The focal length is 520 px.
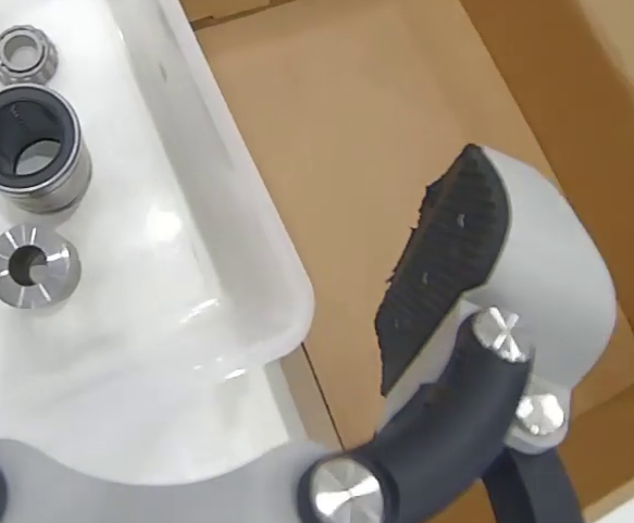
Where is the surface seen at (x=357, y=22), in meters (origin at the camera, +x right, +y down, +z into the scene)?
(0.027, -0.149, 0.323)

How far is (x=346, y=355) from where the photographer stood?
0.309 metres

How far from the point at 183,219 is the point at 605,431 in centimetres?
24.5

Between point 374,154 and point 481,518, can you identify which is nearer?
point 481,518

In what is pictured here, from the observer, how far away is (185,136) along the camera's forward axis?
0.836 feet

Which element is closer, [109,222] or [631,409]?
[109,222]

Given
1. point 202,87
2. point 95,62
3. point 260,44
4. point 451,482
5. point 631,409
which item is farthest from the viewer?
point 631,409

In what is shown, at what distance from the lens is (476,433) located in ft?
0.262

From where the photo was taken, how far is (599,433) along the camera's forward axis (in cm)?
32.3

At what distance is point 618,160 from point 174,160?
0.794ft

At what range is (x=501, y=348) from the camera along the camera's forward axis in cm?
8.6

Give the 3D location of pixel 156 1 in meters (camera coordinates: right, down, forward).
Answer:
(-0.067, -0.111, 0.201)

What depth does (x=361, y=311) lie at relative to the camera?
1.028 ft

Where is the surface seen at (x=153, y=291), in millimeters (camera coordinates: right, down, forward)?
(-89, 18, 283)

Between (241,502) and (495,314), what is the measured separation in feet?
0.153

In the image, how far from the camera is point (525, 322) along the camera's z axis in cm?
9.1

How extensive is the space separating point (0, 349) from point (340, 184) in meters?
0.208

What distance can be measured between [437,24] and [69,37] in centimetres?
23.6

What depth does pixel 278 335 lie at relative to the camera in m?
0.209

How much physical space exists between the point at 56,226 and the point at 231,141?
5.10 inches

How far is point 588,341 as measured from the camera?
94 mm

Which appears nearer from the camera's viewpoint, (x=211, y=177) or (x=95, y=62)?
(x=211, y=177)

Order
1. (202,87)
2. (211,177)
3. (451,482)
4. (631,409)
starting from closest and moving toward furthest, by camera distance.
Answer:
(451,482) < (202,87) < (211,177) < (631,409)
